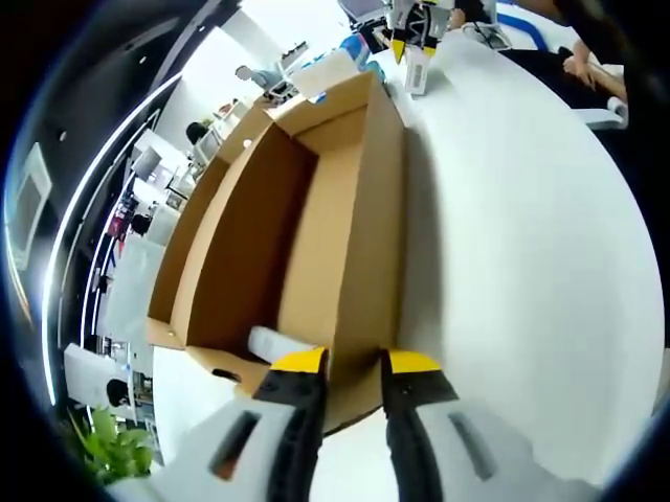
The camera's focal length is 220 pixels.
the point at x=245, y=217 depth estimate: 22.6 cm.
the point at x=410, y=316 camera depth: 15.8 cm.
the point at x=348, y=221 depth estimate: 21.5 cm.
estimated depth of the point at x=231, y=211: 21.3 cm.
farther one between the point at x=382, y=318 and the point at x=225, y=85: The point at x=225, y=85.
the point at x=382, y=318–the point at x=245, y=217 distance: 18.5 cm.
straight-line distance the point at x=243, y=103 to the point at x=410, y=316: 327.2 cm.
